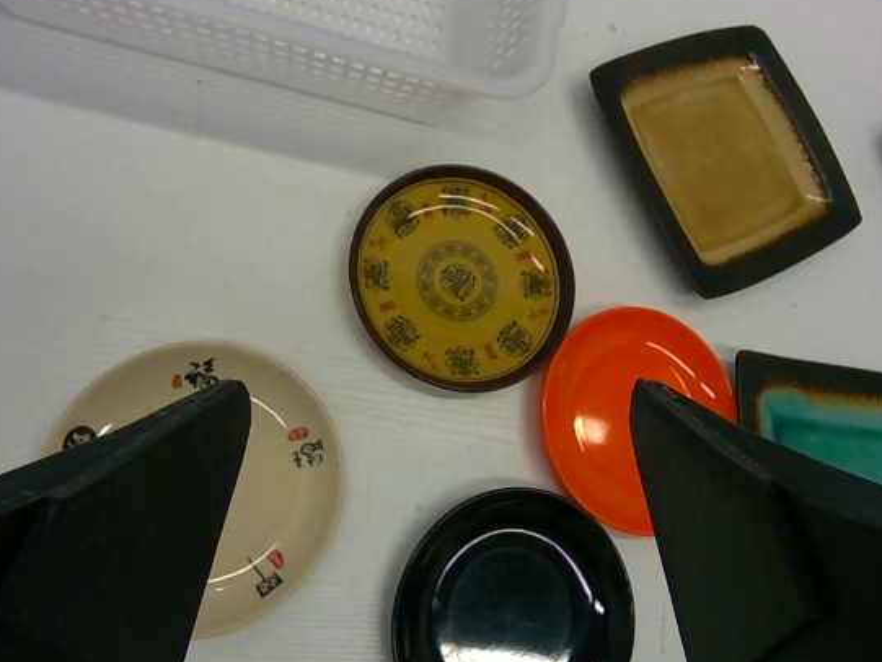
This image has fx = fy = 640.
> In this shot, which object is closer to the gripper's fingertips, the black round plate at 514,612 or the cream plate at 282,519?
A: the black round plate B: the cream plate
B
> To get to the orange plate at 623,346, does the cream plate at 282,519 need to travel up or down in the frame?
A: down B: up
B
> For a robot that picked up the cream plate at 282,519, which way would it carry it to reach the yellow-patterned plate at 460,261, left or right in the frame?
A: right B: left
A
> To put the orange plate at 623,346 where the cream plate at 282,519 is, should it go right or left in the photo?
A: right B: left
B
